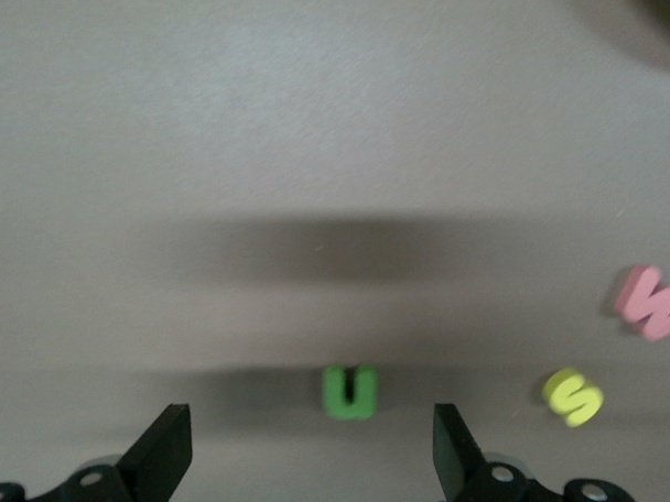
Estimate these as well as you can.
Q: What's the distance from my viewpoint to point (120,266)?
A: Maybe 190 millimeters.
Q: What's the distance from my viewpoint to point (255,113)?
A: Maybe 178 millimeters.
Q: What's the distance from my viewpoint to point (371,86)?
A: Maybe 176 millimeters.
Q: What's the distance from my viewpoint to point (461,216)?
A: Maybe 187 millimeters.
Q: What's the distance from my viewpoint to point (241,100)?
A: Maybe 177 millimeters.
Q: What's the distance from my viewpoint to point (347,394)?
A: Maybe 202 millimeters.
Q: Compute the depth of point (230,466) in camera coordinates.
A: It's roughly 210 millimeters from the lens.
